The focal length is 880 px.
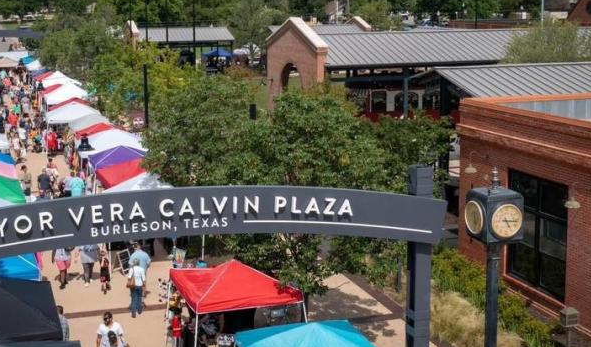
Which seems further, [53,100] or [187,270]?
[53,100]

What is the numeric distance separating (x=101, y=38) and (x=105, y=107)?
14.5m

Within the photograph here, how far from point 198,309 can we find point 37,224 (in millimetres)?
4718

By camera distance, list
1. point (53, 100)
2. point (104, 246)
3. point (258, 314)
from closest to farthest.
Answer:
point (258, 314) < point (104, 246) < point (53, 100)

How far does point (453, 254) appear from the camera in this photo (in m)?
21.0

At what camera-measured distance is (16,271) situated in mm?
16147

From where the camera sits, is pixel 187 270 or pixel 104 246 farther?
pixel 104 246

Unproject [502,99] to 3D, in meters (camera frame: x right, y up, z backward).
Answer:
(5.06, 1.81, -21.54)

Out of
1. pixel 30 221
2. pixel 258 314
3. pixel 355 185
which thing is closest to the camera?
pixel 30 221

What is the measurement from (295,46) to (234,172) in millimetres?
28922

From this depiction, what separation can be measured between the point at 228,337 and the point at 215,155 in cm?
641

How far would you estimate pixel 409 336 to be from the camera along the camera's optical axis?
11.8 metres

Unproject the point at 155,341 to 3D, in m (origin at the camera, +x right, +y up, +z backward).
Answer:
(-2.71, -3.25, -17.06)

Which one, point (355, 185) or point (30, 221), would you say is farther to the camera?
point (355, 185)

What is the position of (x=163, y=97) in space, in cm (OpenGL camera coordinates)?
(-439, 253, -2903)

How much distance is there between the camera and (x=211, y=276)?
15.1 m

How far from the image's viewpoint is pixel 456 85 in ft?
82.8

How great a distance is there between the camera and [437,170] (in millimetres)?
23792

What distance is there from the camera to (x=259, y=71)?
7555 centimetres

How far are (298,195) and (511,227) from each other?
9.11 ft

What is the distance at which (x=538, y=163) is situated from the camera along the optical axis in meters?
18.8

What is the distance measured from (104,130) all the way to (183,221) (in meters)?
19.8

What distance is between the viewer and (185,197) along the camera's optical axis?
34.7 ft
